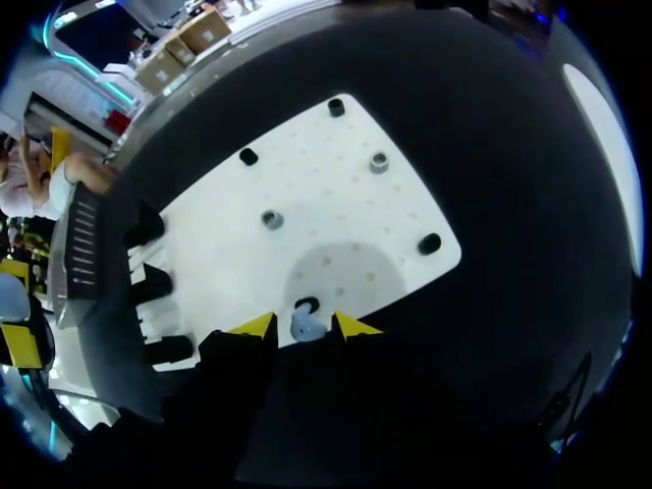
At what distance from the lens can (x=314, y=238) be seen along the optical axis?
0.437 ft

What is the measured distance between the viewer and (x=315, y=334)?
101mm

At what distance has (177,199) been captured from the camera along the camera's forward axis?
7.14 inches

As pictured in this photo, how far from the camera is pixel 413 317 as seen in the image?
0.11 m

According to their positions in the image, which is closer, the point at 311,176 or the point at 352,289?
the point at 352,289

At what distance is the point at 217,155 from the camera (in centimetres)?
18.3

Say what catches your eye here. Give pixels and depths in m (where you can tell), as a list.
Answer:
- small blue earbud [306, 326]
- board [336, 203]: 0.134 m

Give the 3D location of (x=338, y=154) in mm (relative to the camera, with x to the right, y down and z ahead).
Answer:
(17, -57, 140)

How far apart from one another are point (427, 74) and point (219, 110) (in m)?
0.23

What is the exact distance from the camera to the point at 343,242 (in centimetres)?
12.7

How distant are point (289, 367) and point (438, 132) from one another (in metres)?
0.20

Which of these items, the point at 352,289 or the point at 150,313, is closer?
the point at 352,289

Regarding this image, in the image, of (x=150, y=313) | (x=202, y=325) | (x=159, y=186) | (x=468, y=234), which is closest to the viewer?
(x=468, y=234)

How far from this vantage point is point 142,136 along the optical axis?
67.50 inches

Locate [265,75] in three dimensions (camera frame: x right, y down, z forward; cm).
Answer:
(-5.6, -19.1, 19.7)

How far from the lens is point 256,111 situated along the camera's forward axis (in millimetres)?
183

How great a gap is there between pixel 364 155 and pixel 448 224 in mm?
72

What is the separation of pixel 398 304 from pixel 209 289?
13.5 cm
